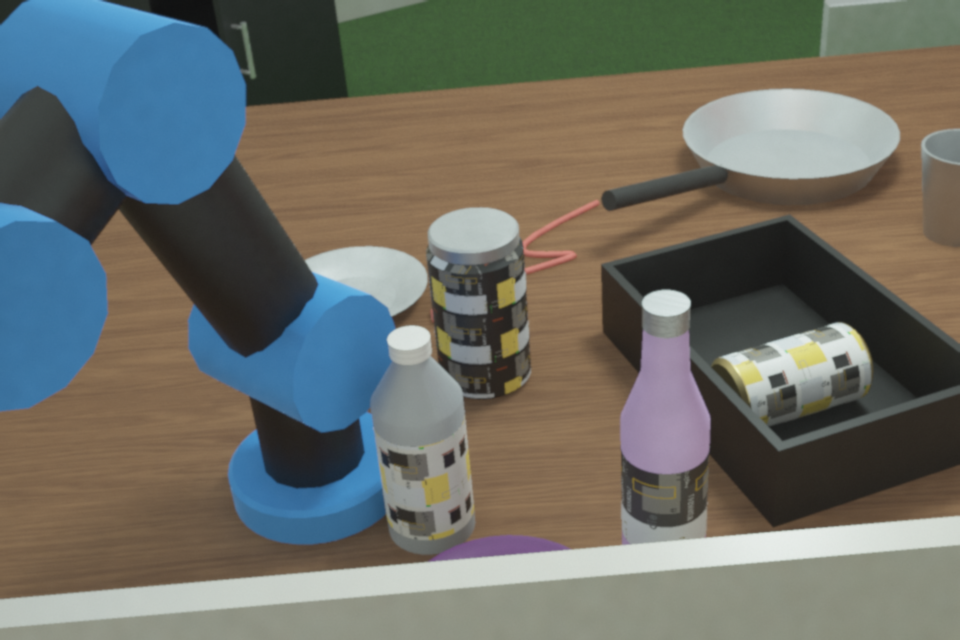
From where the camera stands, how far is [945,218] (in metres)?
1.25

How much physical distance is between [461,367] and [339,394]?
19.5 centimetres

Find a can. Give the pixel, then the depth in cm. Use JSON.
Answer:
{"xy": [800, 373], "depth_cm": 100.3}

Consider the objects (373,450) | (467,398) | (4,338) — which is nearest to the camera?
(4,338)

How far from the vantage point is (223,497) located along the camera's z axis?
101.7cm

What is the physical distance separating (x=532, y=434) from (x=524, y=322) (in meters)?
0.10

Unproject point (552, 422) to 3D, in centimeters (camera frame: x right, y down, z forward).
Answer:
(6.2, 8.8, 106.8)

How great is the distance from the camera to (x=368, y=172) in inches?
59.29

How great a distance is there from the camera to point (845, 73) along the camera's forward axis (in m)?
1.65

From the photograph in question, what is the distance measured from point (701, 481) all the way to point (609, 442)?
201 mm

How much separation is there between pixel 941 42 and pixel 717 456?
2118 mm

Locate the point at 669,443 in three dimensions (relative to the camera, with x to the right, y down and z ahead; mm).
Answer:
(124, 81, 813)

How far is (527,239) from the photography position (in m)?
1.33

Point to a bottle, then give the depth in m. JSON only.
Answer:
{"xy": [664, 433], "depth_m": 0.812}

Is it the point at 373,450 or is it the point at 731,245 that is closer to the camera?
the point at 373,450

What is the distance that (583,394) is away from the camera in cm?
109.8

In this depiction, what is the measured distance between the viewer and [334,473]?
3.162 feet

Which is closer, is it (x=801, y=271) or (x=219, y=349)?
(x=219, y=349)

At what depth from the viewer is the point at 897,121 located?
59.72 inches
